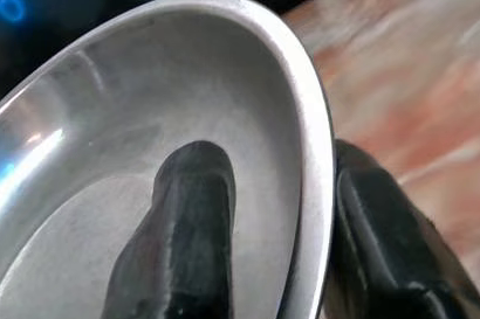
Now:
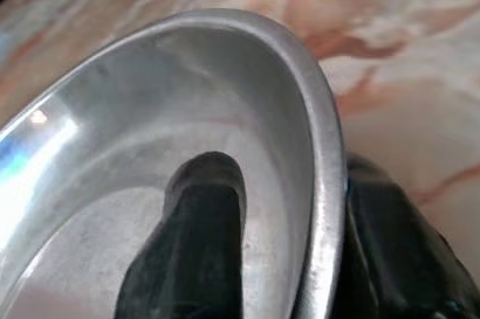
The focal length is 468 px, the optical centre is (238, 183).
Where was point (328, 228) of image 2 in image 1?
moved
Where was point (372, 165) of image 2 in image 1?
on the gripper
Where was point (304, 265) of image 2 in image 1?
on the gripper
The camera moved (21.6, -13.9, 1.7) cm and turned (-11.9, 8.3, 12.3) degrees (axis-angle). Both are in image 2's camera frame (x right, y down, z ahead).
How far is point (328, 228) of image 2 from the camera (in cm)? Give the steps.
In image 1: it moved, so can't triangulate
Depth by eye ≈ 7.2 cm
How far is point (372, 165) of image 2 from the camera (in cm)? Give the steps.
In image 1: it moves with the camera, so can't triangulate
Depth by eye ≈ 9.3 cm
